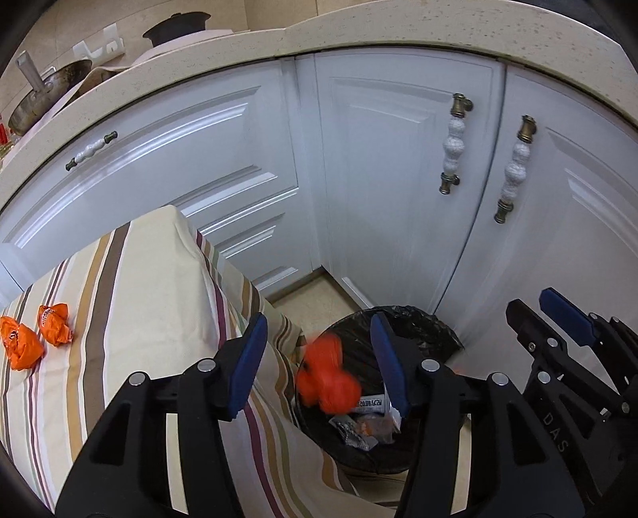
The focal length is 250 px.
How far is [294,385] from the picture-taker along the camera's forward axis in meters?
0.321

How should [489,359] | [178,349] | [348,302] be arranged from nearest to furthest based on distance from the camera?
[178,349] → [489,359] → [348,302]

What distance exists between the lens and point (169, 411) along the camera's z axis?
62 millimetres

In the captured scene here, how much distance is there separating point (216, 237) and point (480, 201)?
1.726 ft

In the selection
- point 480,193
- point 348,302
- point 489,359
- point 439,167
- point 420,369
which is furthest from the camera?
point 348,302

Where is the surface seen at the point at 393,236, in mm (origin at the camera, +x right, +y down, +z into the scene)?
(131, -38, 425)

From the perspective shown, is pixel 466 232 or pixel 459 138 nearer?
pixel 459 138

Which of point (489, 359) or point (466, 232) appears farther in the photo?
point (489, 359)

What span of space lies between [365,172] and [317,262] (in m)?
0.439

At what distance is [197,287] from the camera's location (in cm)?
18.7

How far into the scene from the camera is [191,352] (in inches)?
5.49

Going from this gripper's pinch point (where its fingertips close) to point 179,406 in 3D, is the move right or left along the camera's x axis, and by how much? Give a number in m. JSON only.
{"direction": "left", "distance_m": 0.041}

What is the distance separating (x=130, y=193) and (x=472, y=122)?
54.8 cm

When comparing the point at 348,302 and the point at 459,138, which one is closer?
the point at 459,138

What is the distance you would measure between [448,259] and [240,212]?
1.451 feet

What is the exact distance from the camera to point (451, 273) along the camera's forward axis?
0.337 metres

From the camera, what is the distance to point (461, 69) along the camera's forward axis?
0.165 m

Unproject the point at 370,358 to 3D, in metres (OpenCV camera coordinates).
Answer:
(0.088, 0.175, 0.398)

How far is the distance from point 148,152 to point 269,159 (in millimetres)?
260

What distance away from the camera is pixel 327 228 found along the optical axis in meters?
0.649

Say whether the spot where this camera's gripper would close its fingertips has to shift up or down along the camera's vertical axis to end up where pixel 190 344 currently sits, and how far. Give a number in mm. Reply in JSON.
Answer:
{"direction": "down", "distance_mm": 24}

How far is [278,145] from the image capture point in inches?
19.42

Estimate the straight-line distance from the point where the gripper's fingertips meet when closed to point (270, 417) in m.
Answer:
0.112

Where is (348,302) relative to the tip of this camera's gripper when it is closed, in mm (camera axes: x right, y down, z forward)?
(97, 118, 703)

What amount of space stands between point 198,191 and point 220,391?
1.563 feet

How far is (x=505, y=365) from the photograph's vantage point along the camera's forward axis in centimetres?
29.1

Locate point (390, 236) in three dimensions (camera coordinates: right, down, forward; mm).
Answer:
(127, -39, 433)
